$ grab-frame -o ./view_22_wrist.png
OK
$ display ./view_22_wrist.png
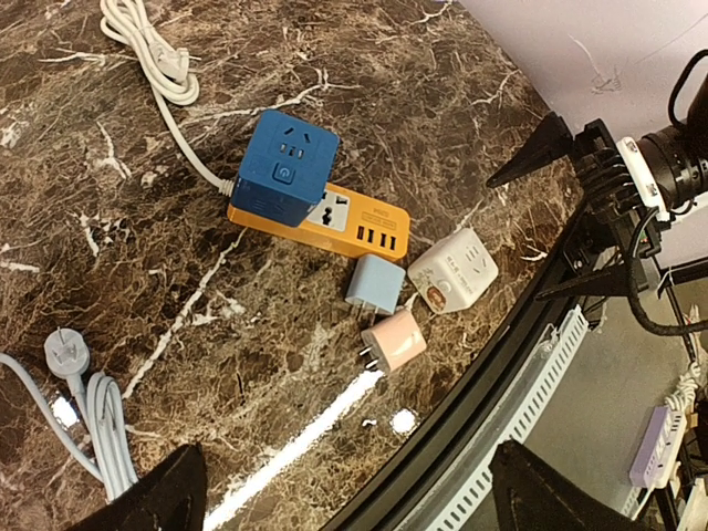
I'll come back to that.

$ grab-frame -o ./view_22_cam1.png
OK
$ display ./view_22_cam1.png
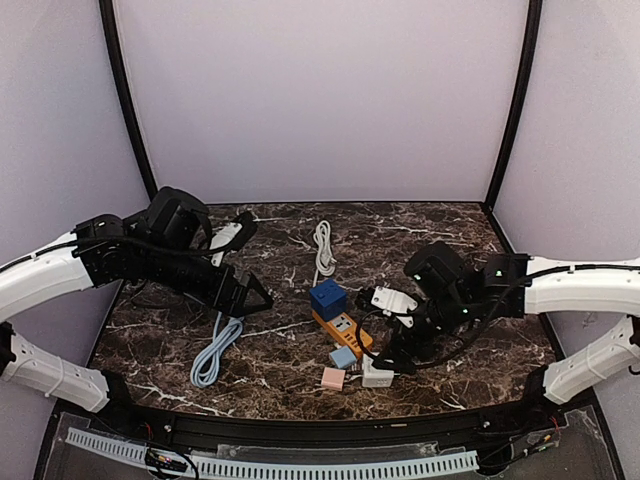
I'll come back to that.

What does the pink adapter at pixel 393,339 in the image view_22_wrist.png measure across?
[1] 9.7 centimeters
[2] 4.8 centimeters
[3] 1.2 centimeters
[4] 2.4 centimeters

2

